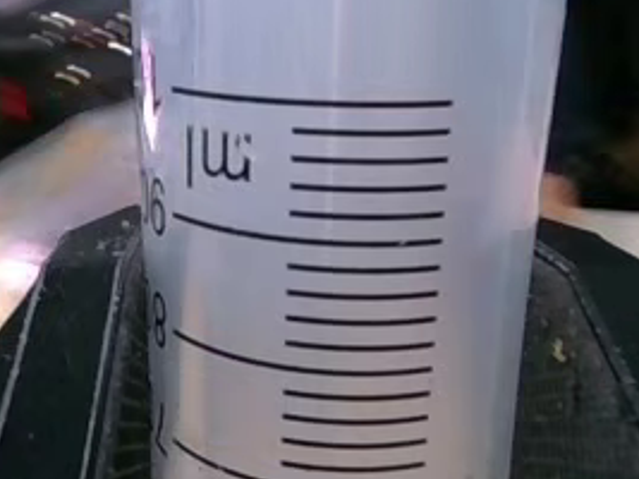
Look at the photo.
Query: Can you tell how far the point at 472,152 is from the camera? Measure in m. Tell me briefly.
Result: Roughly 0.073 m.
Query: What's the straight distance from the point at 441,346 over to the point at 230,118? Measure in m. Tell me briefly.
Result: Approximately 0.024 m.
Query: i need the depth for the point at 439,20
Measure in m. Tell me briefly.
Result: Roughly 0.069 m.
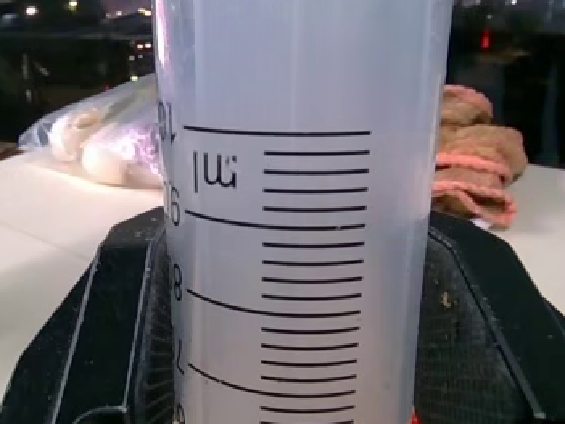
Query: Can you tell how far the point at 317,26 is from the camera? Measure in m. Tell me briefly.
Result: Roughly 0.068 m.
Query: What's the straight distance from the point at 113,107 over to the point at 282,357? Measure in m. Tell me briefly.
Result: Approximately 0.667 m.
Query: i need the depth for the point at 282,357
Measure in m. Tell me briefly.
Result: Roughly 0.077 m.
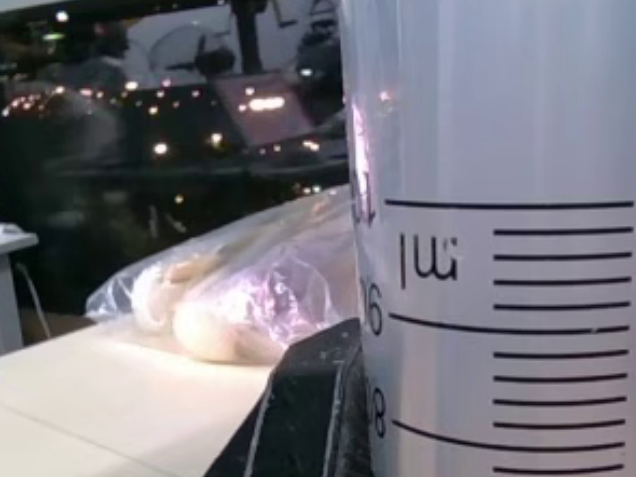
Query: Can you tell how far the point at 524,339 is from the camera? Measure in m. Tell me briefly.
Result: Roughly 0.068 m.
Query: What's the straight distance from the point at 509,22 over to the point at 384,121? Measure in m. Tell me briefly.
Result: Approximately 0.014 m.
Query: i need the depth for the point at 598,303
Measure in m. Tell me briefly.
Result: Roughly 0.067 m.
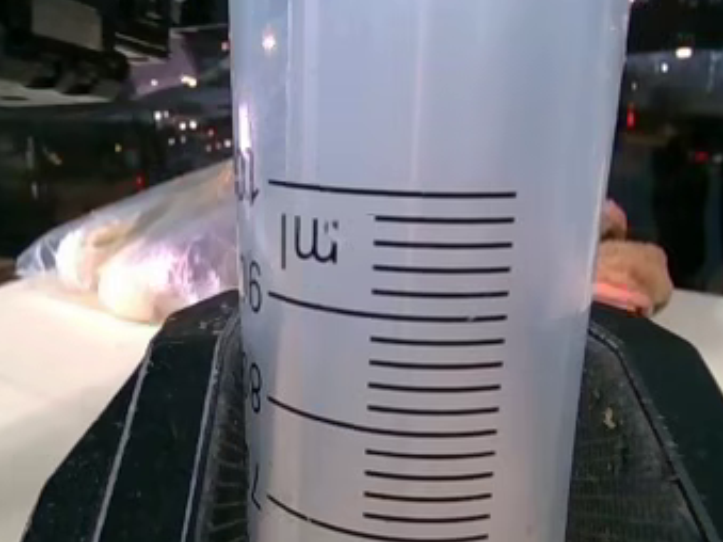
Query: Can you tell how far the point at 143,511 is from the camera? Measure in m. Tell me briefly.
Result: Roughly 0.060 m.
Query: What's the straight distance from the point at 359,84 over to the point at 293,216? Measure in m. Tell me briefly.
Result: Approximately 0.012 m.
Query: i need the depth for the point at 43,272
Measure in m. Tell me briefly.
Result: Roughly 0.668 m.
